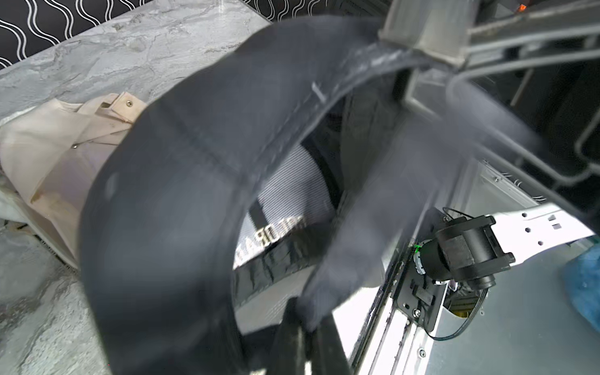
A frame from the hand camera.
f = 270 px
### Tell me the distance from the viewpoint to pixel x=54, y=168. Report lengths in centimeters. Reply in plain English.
Looking through the camera, pixel x=54, y=168 is about 31.4 centimeters away.

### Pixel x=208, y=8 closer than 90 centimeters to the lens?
yes

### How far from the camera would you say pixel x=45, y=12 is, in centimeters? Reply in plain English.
The distance between the lens and pixel x=45, y=12 is 46.4 centimeters.

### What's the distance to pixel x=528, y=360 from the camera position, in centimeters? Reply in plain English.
From the viewpoint of this photo, pixel x=528, y=360 is 46.0 centimeters away.

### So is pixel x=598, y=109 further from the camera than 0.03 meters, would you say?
yes

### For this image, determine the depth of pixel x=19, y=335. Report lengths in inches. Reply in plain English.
Pixel x=19, y=335 lies at roughly 13.4 inches from the camera.

